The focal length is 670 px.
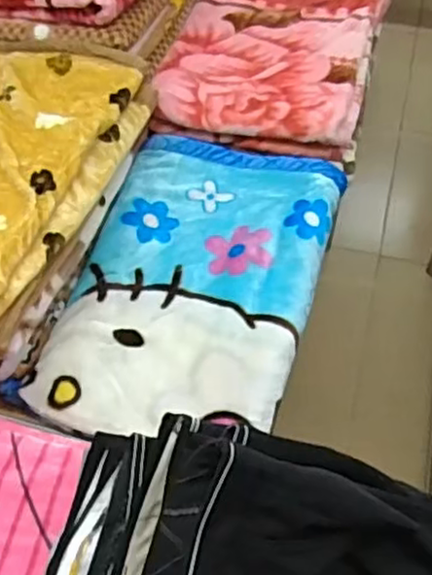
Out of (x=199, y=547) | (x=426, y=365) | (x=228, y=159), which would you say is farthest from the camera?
(x=426, y=365)

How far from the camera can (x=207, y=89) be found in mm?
1482

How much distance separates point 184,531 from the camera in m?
0.53

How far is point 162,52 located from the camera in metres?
1.56

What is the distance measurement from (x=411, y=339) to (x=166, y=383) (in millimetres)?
829

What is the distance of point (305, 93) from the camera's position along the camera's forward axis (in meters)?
1.43

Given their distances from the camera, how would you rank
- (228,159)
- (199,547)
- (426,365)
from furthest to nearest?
(426,365)
(228,159)
(199,547)

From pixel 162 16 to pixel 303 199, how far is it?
22.81 inches

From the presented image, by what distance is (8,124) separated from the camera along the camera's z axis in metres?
1.27

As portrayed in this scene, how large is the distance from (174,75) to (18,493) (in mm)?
969

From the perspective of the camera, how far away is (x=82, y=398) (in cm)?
111.2

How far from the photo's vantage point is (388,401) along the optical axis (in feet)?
5.35

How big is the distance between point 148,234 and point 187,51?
0.52 metres

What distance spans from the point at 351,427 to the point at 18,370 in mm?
842

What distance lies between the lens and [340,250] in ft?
6.44

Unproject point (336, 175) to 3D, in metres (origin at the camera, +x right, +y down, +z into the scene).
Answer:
(0.239, -0.224, 1.358)

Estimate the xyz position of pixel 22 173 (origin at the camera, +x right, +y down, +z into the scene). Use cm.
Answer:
(-34.4, -20.3, 118.4)

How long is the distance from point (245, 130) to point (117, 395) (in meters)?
0.64

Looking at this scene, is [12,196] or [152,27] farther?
[152,27]

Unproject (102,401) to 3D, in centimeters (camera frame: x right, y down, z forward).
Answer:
(-18.9, 19.0, 110.7)

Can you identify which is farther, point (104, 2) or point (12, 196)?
point (104, 2)

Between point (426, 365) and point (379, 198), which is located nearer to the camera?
point (426, 365)

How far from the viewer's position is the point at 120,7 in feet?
4.47
